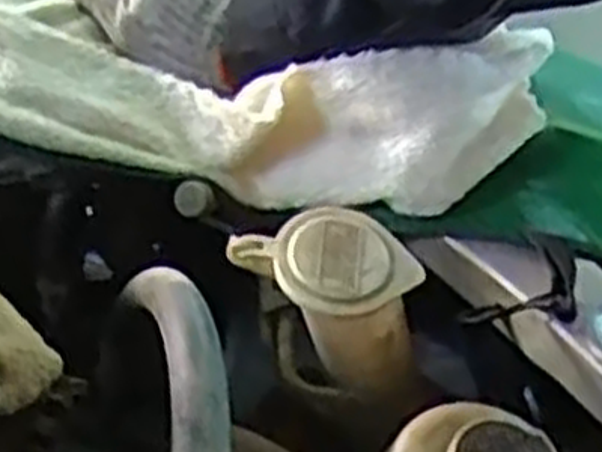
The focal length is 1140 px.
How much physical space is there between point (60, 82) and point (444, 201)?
0.217 meters

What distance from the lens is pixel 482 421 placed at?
49.5cm

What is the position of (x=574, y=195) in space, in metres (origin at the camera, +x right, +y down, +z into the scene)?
(0.135, -0.016, 0.599)

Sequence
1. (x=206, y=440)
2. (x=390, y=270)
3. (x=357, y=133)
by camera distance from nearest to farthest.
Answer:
(x=206, y=440)
(x=390, y=270)
(x=357, y=133)

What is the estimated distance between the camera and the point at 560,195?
1.970 feet

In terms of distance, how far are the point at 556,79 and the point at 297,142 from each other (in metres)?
0.156

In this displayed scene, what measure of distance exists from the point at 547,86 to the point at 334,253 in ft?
0.649

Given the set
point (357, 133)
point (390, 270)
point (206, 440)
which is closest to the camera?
point (206, 440)

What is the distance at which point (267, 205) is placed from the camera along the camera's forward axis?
0.627 m

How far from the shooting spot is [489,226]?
58.8 centimetres

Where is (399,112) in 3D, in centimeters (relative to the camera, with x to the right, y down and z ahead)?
(4.9, -5.7, 58.8)

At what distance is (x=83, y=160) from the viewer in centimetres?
61.0

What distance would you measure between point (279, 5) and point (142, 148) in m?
0.106

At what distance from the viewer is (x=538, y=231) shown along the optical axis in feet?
1.914

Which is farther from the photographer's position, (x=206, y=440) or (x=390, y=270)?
(x=390, y=270)

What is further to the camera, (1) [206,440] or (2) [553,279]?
(2) [553,279]

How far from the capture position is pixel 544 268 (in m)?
0.568

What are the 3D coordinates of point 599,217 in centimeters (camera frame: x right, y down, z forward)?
(14.5, -0.4, 59.2)

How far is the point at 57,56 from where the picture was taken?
0.634m

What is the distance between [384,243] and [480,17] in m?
0.111

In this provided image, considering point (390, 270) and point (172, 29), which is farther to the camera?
point (172, 29)

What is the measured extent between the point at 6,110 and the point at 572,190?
295 mm

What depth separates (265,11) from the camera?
1.995ft
